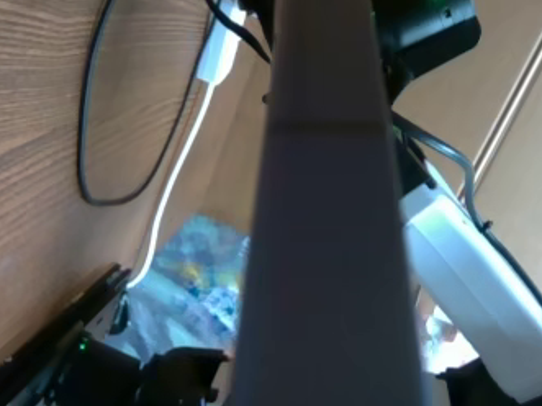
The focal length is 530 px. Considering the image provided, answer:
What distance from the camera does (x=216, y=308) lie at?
42.53 inches

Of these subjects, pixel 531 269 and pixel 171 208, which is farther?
pixel 531 269

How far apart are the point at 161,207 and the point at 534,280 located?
714 mm

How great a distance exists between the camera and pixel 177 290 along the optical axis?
1075mm

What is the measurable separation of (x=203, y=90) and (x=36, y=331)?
0.339 meters

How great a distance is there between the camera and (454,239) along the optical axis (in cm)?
35.0

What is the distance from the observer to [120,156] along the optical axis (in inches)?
18.87

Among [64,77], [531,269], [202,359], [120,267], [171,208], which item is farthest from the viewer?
[531,269]

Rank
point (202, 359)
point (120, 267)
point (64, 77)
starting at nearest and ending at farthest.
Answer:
1. point (64, 77)
2. point (202, 359)
3. point (120, 267)

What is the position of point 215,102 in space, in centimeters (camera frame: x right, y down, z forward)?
(-7.8, -14.3, 75.7)

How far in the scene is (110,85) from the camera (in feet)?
1.308

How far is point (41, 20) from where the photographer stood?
11.10 inches

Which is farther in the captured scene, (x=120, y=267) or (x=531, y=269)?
(x=531, y=269)

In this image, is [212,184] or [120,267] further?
[212,184]

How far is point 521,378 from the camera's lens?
0.375 meters

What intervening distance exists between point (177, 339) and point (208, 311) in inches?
3.79

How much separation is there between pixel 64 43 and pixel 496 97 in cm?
77.9

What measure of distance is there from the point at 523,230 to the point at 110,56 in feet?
2.719

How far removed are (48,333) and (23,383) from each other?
67 mm

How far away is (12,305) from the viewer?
0.396 metres

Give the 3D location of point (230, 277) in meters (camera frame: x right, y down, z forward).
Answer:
(-0.080, 0.148, 1.069)

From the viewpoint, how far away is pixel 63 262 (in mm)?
457

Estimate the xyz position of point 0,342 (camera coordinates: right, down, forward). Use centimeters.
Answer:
(-20.0, 10.4, 40.2)
